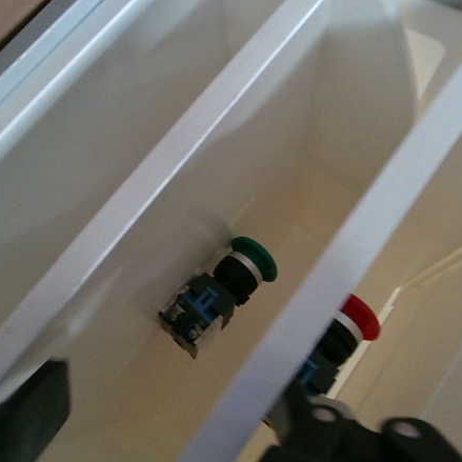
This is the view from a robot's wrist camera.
* **the green-capped button at (222, 294) offset from the jaw tips along pointing direction:** 98 mm
* **side shift to align with the green-capped button at (222, 294):** right: 29 mm
* **wrist image vertical delta from the gripper's centerline to the green-capped button at (222, 294):** up: 2 mm
